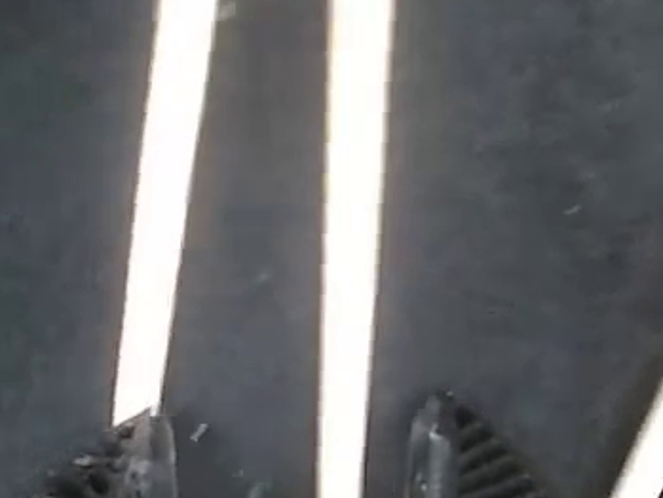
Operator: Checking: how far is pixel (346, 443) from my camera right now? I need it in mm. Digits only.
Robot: 128
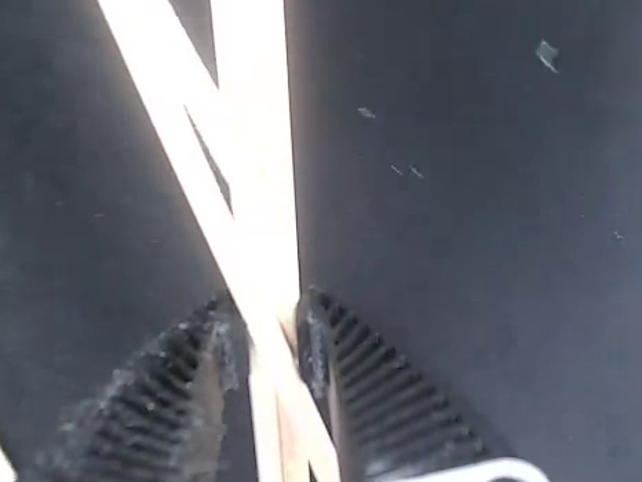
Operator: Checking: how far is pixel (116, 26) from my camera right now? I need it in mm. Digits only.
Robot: 156
